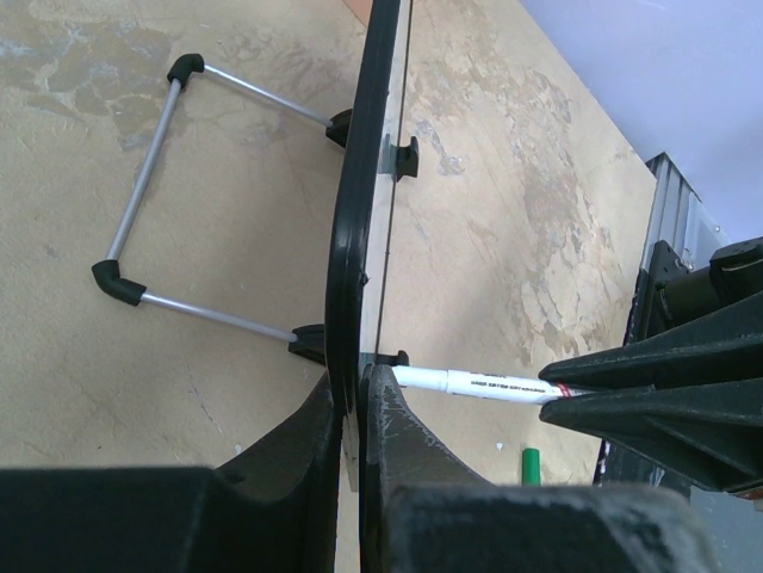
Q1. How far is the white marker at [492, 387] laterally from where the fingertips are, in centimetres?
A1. right 4.9

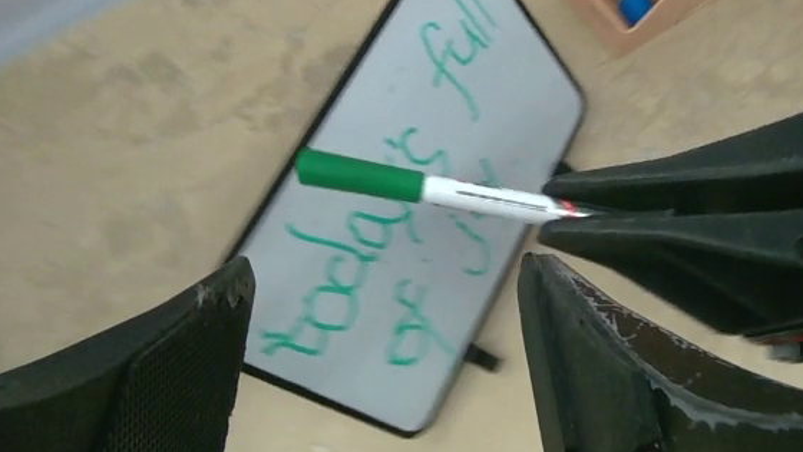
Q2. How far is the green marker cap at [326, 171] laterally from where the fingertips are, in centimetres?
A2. left 2.6

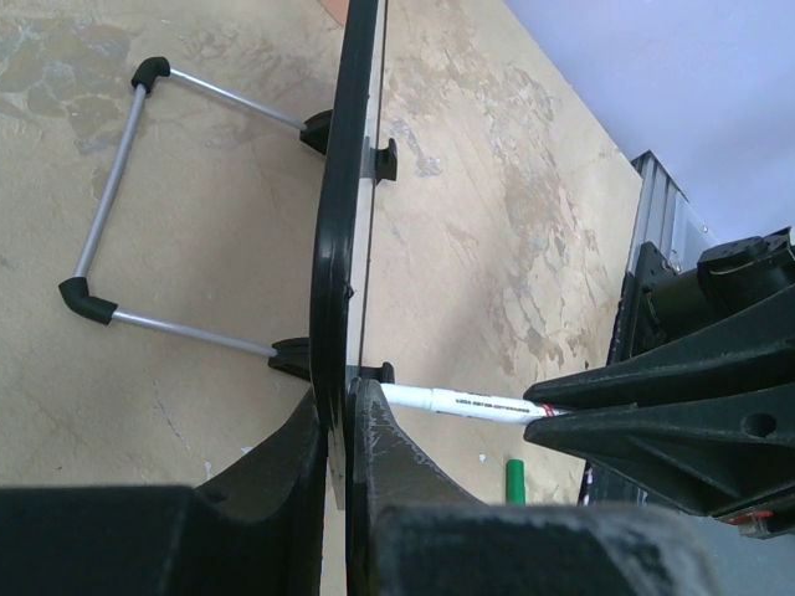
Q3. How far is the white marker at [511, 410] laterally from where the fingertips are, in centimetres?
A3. right 6.2

